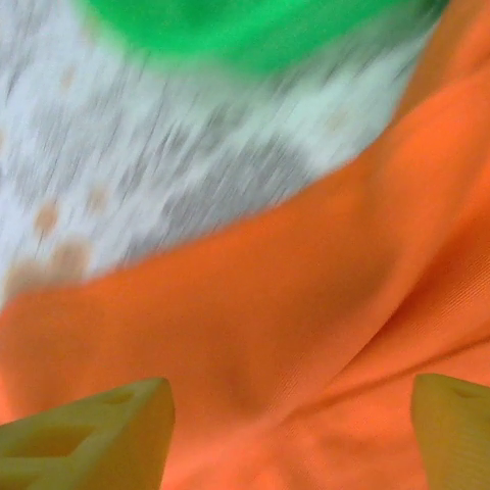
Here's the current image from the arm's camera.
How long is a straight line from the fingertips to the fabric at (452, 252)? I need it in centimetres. Roughly 15.0 cm
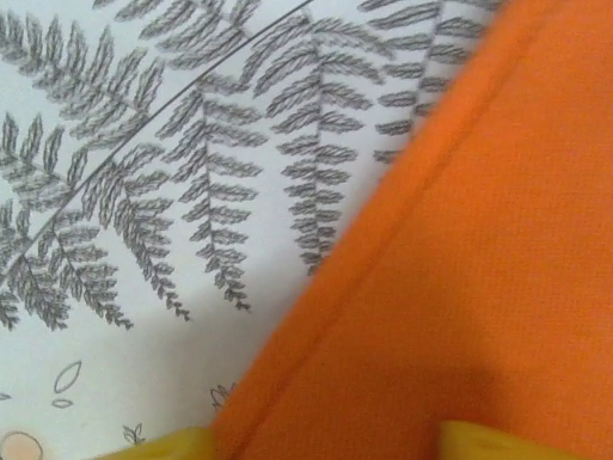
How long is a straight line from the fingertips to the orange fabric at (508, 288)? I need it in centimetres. Roughly 4.8 cm
